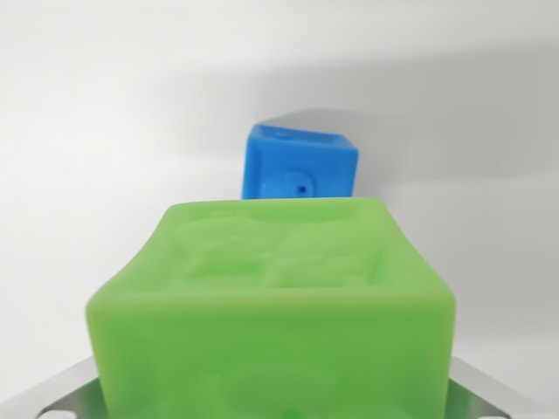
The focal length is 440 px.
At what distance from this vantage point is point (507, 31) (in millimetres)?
245

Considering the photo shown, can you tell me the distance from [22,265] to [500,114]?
0.305 m

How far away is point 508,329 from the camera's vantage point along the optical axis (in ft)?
0.971

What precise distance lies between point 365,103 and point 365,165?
36 mm

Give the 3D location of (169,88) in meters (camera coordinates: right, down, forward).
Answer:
(-0.067, -0.070, 0.252)

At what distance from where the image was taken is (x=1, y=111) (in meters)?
0.255

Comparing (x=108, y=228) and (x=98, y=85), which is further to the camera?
(x=108, y=228)

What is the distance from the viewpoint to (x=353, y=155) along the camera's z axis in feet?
0.694

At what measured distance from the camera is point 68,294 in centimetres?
28.8

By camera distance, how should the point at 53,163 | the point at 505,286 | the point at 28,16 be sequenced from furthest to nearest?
the point at 505,286 → the point at 53,163 → the point at 28,16

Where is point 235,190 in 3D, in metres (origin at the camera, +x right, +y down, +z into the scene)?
(-0.031, -0.012, 0.268)

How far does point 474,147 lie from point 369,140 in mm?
62

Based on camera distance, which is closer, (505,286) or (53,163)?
(53,163)

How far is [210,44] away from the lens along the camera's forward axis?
0.246 meters

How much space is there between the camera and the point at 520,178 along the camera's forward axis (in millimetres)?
267

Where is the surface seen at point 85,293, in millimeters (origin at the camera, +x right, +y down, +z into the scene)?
(-130, 54, 288)

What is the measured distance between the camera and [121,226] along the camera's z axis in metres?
0.275

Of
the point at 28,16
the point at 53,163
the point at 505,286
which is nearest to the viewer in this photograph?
the point at 28,16

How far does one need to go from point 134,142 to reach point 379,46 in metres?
0.150

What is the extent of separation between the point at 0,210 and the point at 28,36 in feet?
0.345

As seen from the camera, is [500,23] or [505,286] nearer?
[500,23]

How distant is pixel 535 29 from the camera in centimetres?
24.4

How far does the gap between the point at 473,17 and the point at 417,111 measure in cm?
5.6
